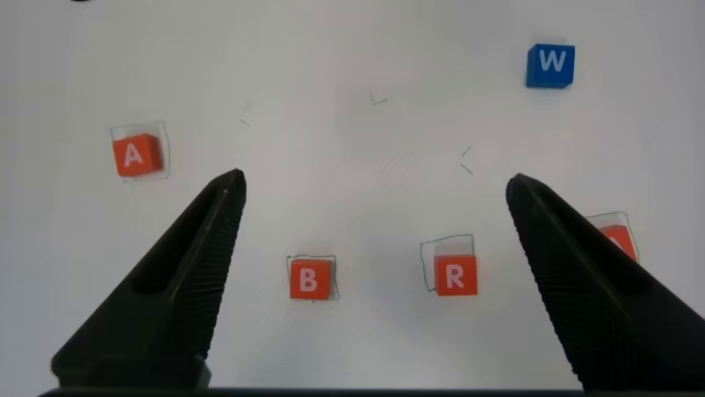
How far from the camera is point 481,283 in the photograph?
0.930ft

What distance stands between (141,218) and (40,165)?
0.344 ft

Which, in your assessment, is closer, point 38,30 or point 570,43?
point 570,43

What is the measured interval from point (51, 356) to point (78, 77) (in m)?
0.243

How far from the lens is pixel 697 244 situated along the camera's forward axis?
0.904ft

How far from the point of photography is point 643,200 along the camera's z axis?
27.8cm

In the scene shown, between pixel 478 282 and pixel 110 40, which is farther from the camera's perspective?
pixel 110 40

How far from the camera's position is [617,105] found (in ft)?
0.924

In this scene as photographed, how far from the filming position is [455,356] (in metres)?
0.283

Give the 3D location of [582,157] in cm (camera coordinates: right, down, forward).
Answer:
(18.9, -3.2, 28.2)

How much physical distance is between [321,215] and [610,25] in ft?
0.916

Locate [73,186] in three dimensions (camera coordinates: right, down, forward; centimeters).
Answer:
(-23.7, -0.9, 30.7)

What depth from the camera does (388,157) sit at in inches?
11.44

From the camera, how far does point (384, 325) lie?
0.940 feet

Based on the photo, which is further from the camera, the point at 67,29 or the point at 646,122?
the point at 67,29

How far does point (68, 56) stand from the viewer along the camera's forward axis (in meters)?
0.310

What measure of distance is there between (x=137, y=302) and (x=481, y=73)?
11.48 inches

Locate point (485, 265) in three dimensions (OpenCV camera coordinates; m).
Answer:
(0.112, 0.054, 0.284)

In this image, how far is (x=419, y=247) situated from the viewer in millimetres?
287

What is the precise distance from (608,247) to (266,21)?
0.298m

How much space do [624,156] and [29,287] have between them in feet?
1.672
